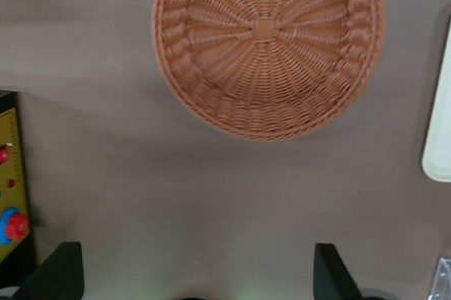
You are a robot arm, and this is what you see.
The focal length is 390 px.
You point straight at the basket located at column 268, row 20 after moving 6.5 cm to the right and 12.7 cm up.
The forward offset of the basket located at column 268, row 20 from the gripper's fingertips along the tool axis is 39.4 cm.
